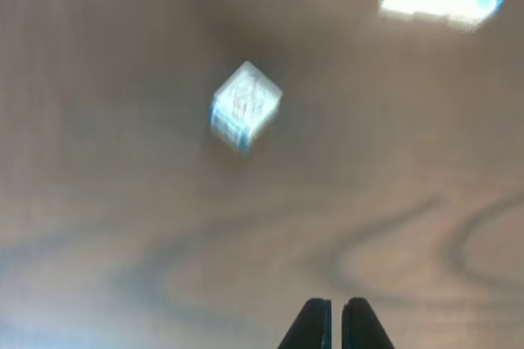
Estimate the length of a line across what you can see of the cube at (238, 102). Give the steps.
Actual size ≈ 3.3 cm
Edge pixels: (220, 88), (266, 124)
Size in the image = √((266 − 220)² + (124 − 88)²) = 58 px
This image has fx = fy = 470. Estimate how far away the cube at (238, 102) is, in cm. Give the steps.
Depth = focal length × actual size / size in the image = 470 × 3.3 / 58 = 26.7 cm
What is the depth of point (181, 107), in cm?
29.3
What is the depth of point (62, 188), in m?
0.26
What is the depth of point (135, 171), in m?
0.28
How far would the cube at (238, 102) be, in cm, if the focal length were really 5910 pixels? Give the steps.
Depth = focal length × actual size / size in the image = 5910 × 3.3 / 58 = 336.3 cm
